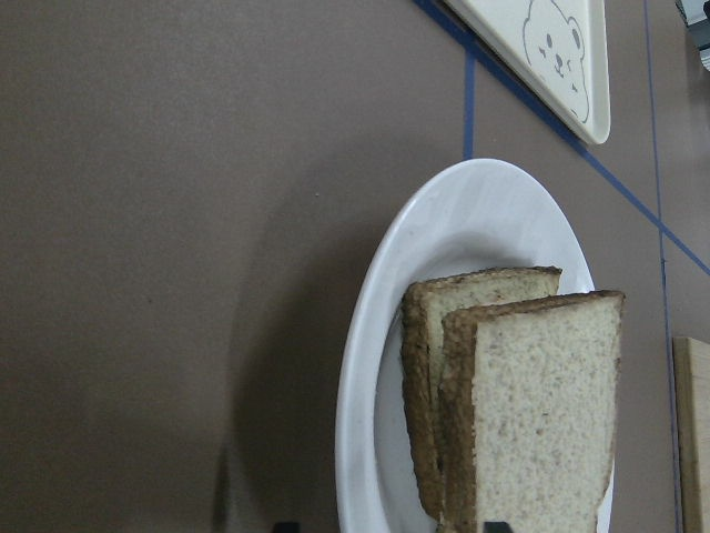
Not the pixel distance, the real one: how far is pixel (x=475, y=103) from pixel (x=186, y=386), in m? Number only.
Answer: 0.226
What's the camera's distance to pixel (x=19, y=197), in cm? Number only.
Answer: 12.6
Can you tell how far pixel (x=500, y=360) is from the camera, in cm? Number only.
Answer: 18.5
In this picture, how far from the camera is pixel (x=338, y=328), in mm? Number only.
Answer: 199
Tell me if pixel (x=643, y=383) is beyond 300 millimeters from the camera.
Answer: yes
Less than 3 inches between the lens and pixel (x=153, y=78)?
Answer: no
